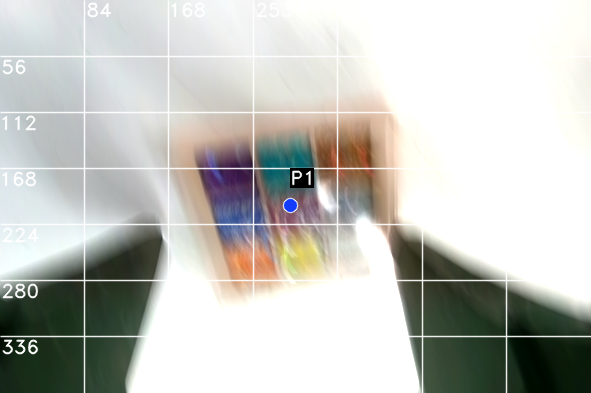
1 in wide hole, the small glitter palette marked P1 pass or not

no

